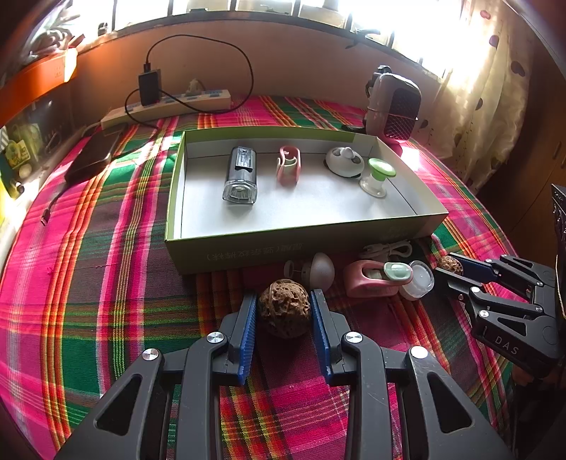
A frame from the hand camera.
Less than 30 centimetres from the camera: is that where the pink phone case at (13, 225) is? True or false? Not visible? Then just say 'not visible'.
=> not visible
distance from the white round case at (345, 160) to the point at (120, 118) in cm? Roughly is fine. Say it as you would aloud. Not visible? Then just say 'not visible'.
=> thirty-eight centimetres
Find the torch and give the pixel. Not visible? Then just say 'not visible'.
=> (241, 176)
